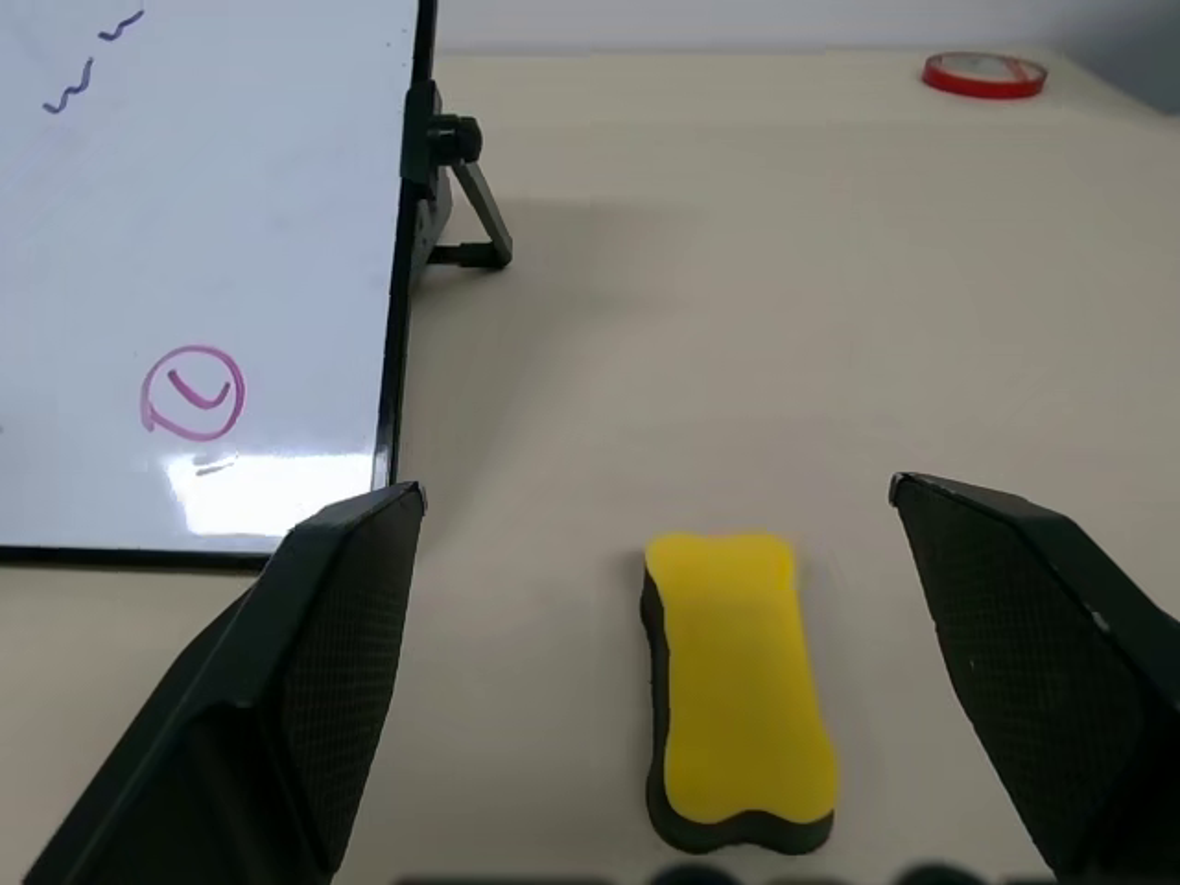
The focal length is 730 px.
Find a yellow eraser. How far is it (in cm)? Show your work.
Pixel: (736, 690)
Opposite edges: (733, 535), (745, 843)
Span in the image = sqrt((745 - 733)^2 + (843 - 535)^2) = 308 px
True span: about 7.1 cm
Distance = focal length * true span / span in the image = 730 * 7.1 / 308 = 16.8 cm
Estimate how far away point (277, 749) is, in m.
0.060
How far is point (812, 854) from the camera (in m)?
0.147
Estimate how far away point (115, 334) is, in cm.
20.3
